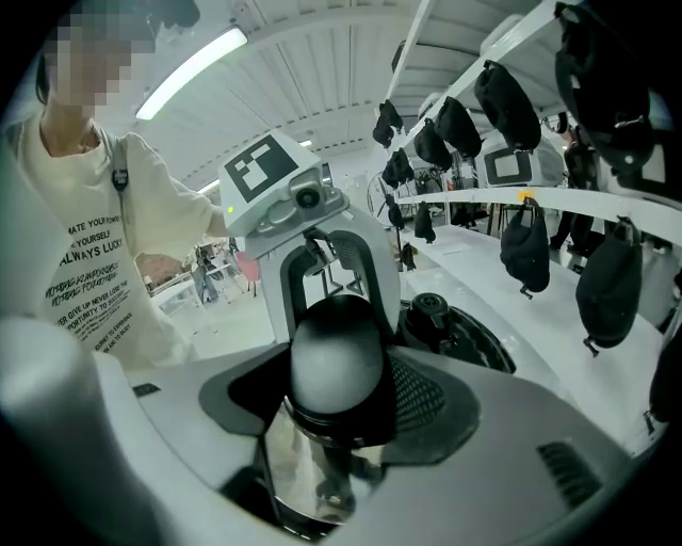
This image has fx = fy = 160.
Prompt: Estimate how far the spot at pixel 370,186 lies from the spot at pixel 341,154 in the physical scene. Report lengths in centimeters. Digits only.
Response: 130

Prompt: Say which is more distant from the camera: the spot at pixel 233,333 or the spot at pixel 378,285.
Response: spot at pixel 233,333

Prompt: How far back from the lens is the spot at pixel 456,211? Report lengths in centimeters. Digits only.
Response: 180

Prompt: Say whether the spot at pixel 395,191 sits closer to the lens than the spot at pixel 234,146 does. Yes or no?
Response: Yes.

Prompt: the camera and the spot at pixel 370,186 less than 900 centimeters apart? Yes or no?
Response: Yes.

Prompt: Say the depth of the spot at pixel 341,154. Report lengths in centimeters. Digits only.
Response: 397

